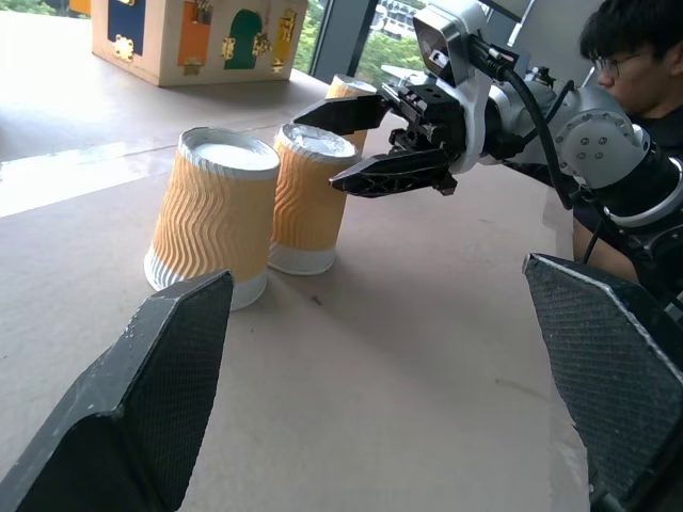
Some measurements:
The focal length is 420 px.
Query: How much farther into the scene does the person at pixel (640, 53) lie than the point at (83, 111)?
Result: 43.1 cm
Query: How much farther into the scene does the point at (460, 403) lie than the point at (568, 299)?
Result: 15.9 cm
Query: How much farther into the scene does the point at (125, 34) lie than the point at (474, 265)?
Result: 9.9 cm
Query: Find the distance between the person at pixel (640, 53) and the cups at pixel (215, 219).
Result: 98.2 cm
